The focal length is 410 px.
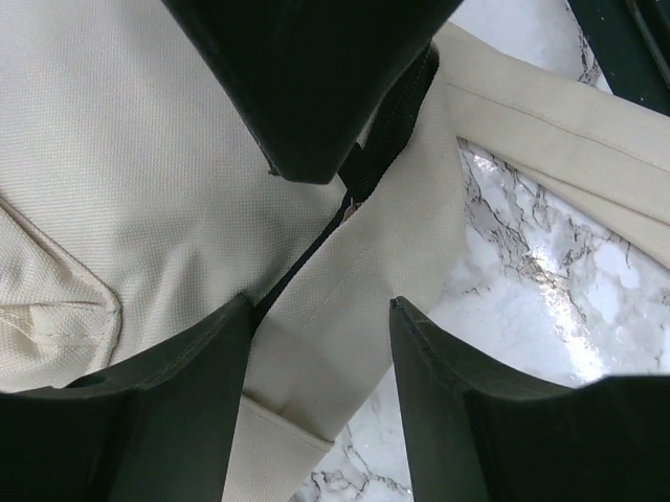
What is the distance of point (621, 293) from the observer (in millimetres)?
213

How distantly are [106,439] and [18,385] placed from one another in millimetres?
102

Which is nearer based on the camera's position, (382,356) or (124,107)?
(124,107)

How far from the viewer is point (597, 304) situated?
0.215m

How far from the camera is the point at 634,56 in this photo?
0.213 meters

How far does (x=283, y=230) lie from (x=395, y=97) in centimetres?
5.4

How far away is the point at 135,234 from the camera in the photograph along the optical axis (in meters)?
0.131

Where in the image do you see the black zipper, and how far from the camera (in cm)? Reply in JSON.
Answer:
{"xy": [394, 126], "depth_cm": 12.3}

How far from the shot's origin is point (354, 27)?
0.067m

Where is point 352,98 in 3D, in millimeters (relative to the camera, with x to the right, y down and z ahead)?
(3, -30, 78)

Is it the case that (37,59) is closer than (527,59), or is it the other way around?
(37,59)

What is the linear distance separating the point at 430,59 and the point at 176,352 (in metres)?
0.111

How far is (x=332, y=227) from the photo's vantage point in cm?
13.6

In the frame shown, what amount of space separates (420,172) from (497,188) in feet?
0.367

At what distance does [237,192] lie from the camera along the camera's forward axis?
0.131 meters

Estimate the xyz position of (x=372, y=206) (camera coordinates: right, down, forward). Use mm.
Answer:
(11, -15, 128)

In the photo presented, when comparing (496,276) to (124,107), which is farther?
(496,276)

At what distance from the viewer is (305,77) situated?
0.236ft
